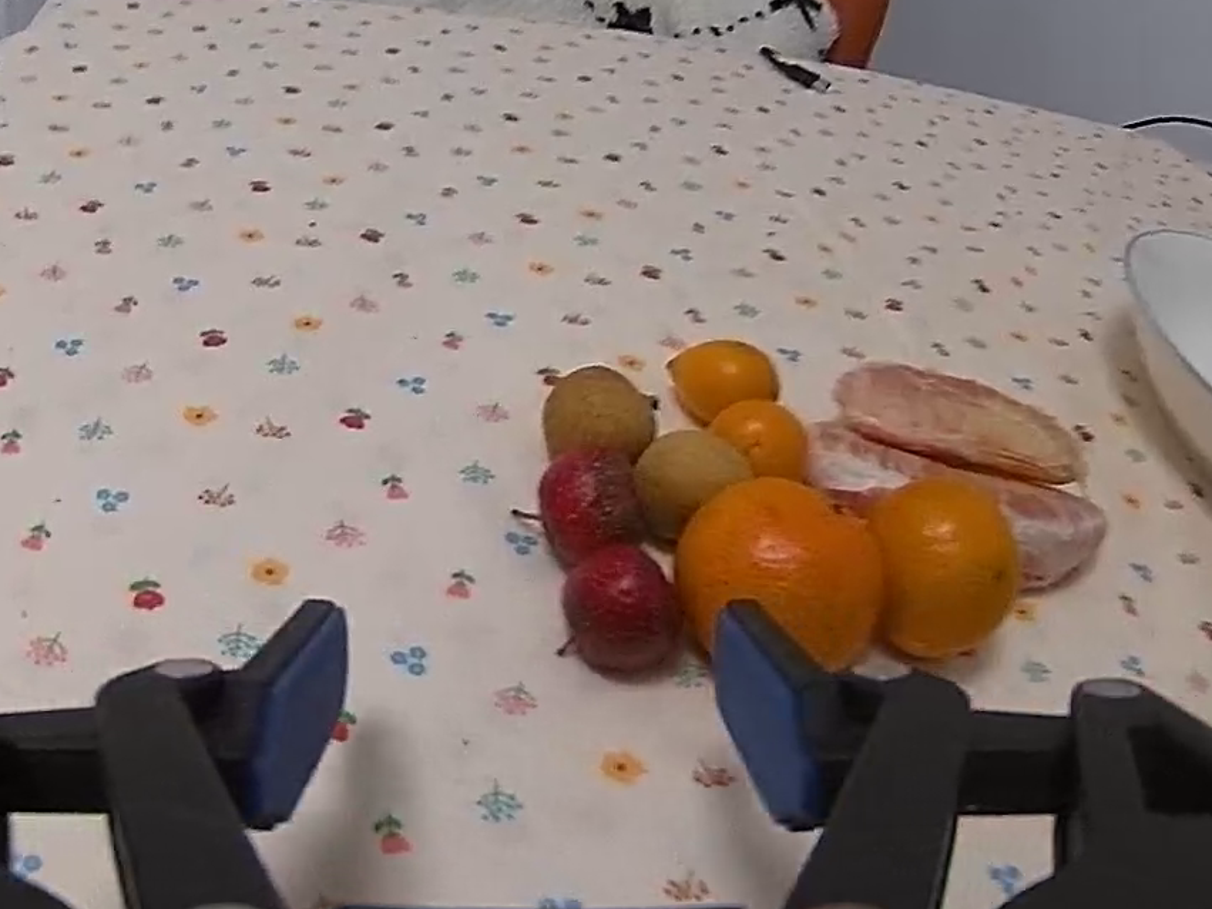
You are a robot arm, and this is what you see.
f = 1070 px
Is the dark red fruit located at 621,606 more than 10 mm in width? yes
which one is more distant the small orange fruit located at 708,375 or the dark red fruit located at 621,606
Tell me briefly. The small orange fruit.
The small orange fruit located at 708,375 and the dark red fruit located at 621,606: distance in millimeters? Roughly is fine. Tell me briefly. They're about 91 mm apart.
